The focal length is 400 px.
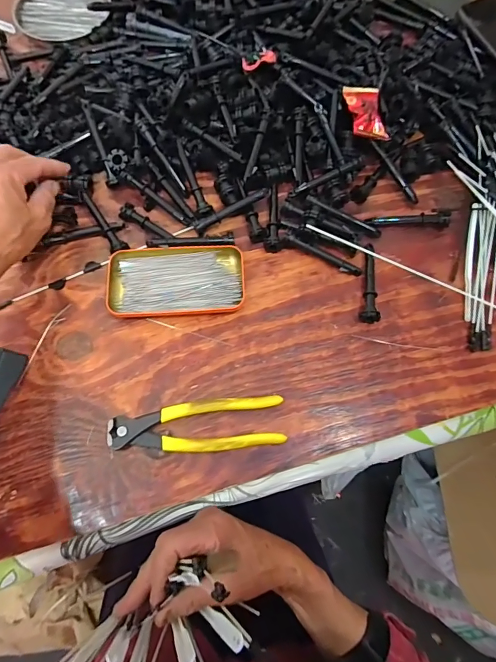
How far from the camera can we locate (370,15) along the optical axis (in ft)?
1.859

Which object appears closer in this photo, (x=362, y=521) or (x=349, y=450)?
(x=349, y=450)

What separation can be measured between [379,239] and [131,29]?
46.7cm

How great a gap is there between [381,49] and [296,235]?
1.089ft

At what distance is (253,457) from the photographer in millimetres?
385

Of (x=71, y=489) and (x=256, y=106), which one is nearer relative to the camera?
(x=71, y=489)

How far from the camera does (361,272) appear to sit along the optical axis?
44.1 centimetres

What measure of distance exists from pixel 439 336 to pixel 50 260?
1.449 ft

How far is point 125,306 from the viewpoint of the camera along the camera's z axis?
41.7 cm

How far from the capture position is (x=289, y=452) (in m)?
0.386

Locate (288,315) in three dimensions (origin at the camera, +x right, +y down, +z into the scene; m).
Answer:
(0.044, -0.016, 0.430)

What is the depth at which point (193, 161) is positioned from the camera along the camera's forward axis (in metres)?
0.473

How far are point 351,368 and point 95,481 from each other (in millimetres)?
276

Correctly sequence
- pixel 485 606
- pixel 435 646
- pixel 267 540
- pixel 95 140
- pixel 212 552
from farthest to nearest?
pixel 435 646 > pixel 485 606 > pixel 95 140 > pixel 267 540 > pixel 212 552

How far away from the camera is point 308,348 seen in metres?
0.422

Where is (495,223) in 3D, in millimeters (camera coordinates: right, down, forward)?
(286, -125, 460)

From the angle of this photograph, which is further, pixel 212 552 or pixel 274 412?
pixel 274 412

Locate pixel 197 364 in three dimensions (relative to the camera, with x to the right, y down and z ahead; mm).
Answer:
(-53, 35, 413)

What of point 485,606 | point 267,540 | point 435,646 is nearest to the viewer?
point 267,540

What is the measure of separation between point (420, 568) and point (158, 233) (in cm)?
94.6

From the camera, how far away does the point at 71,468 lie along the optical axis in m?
0.379

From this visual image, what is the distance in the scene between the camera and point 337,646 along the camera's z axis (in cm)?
37.4

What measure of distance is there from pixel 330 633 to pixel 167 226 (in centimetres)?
45.3
